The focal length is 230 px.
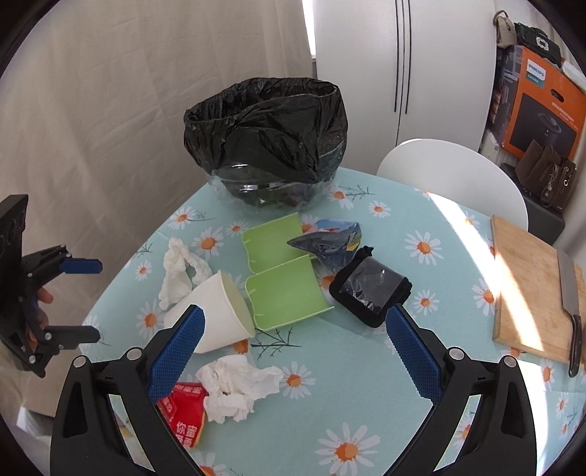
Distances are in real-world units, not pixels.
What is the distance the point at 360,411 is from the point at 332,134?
1.095 ft

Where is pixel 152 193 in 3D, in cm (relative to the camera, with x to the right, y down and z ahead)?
(-40.1, -14.2, 54.5)

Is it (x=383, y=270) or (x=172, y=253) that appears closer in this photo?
(x=383, y=270)

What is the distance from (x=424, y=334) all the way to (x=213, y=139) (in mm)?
278

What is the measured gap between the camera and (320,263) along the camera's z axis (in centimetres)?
30.3

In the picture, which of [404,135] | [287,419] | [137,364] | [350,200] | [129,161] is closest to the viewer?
[137,364]

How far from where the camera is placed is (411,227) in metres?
0.325

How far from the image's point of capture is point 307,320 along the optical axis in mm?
252

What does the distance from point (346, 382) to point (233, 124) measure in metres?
0.303

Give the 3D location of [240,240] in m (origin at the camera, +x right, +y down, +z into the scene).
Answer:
(-0.080, -0.004, 0.345)

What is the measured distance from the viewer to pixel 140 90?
376mm

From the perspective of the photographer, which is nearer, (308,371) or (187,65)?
(308,371)

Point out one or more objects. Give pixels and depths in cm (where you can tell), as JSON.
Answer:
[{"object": "tipped white paper cup", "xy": [215, 312], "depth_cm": 21.3}, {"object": "black bag roll", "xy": [370, 290], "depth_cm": 21.6}, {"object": "green tray", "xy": [281, 271], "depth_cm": 26.4}, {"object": "white chair", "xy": [449, 172], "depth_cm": 38.7}, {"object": "cleaver", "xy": [569, 290]}, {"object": "red snack wrapper", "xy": [182, 411]}]

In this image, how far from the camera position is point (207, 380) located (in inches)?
7.22

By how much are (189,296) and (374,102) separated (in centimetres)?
129.6

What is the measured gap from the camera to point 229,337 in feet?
0.700

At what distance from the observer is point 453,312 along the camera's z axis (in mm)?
227

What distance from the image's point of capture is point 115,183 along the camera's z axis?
1.410ft
